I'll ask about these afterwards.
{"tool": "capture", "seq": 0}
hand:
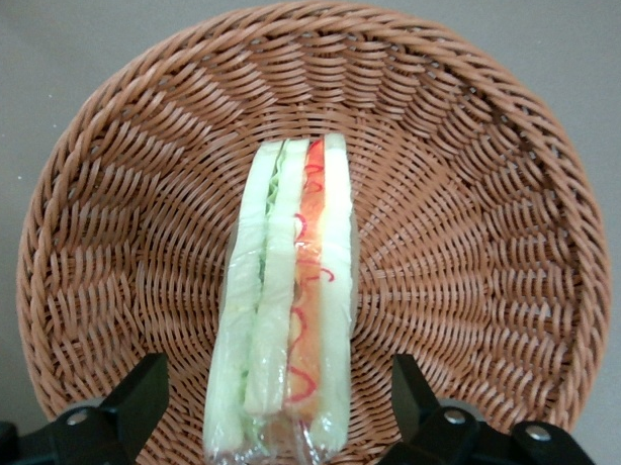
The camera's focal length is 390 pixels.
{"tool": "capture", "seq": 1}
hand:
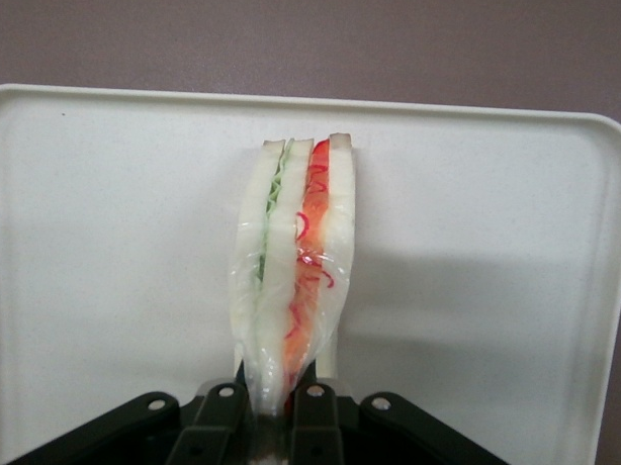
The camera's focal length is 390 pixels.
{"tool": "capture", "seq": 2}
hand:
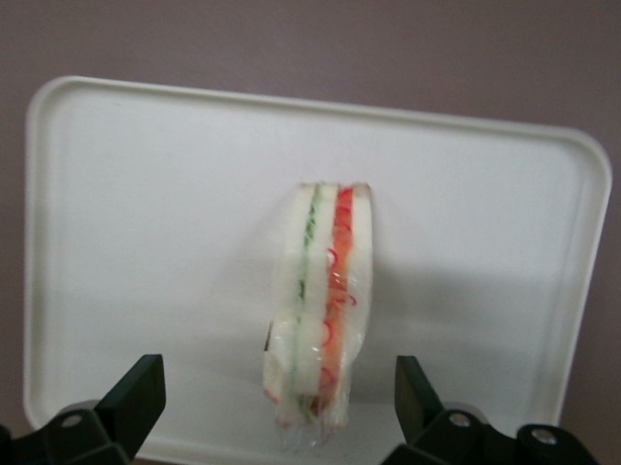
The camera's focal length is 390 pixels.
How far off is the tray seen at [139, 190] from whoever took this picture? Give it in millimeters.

~273 mm

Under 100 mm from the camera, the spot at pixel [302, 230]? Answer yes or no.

No

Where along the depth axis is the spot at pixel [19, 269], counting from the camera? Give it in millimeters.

~287 mm

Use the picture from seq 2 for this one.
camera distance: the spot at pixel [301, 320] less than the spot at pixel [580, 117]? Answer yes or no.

Yes

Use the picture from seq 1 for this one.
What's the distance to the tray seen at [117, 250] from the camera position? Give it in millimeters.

~237 mm

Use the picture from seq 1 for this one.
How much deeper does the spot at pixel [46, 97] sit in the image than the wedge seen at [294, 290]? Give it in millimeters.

~83 mm

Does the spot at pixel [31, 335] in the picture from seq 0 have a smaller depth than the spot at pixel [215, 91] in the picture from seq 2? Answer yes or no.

Yes

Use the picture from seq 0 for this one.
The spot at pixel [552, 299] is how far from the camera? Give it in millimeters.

~204 mm

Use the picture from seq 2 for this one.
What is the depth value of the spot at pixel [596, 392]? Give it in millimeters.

~266 mm

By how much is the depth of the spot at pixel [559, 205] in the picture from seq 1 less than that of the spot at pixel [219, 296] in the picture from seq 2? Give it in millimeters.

58 mm

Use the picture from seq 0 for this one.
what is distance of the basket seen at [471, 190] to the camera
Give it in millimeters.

~228 mm

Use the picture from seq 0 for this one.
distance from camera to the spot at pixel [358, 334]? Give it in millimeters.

~238 mm

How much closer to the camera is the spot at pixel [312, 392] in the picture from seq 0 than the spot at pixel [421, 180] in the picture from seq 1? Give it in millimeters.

95 mm

